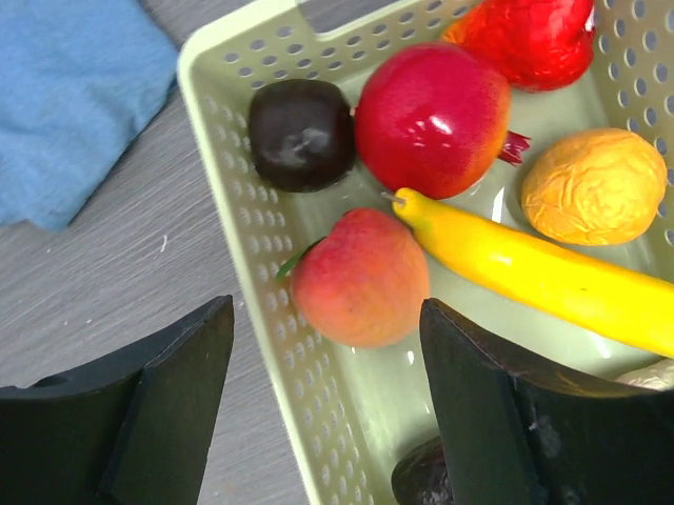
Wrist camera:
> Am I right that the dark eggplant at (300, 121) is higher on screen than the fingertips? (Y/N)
Y
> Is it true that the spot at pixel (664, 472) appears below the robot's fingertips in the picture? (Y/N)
Y
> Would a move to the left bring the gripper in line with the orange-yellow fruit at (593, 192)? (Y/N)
N
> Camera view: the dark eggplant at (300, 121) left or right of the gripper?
left
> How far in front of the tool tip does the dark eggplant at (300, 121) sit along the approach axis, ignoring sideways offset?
10 centimeters
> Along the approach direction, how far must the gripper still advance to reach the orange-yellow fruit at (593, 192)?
5 centimeters
